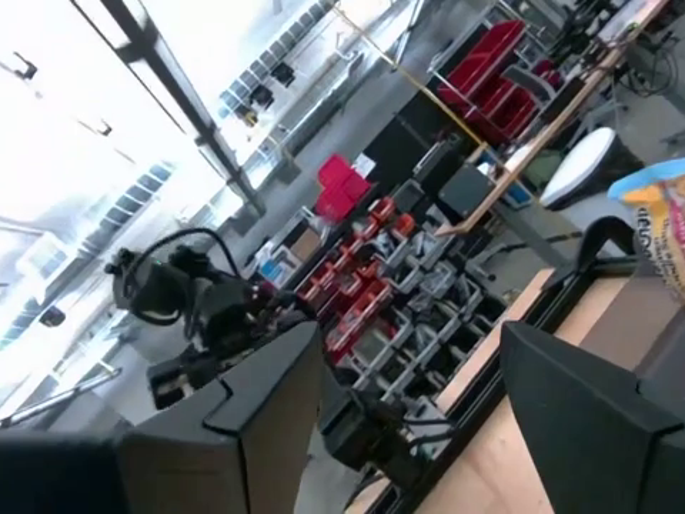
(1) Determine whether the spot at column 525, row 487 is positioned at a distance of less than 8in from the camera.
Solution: No.
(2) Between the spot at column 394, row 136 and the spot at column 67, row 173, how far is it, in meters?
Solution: 3.084m.
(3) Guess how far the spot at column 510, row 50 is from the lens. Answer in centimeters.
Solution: 471.2cm.
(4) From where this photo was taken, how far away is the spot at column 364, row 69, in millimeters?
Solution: 4882mm.
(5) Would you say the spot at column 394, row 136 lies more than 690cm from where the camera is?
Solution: No.
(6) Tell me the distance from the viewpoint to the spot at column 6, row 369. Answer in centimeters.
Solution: 412.0cm.
